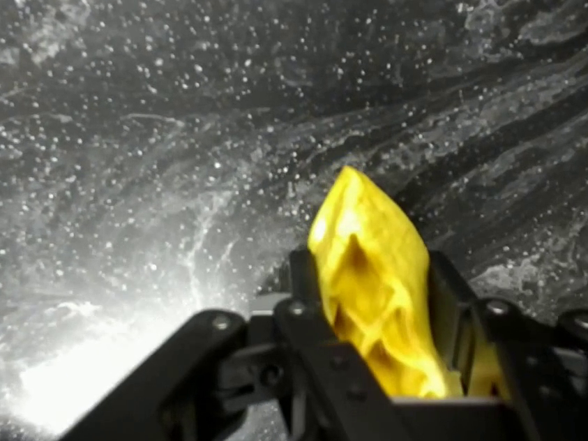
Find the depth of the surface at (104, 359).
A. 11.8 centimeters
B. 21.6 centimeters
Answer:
B.
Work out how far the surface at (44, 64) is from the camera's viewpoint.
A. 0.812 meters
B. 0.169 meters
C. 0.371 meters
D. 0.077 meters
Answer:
B.
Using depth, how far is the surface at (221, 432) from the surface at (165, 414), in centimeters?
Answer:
3.1 centimeters
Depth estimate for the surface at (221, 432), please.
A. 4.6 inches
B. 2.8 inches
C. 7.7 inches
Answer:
A.
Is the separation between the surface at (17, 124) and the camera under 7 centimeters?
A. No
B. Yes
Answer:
A.
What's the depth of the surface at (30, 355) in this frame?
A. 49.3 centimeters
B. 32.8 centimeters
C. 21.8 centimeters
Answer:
C.
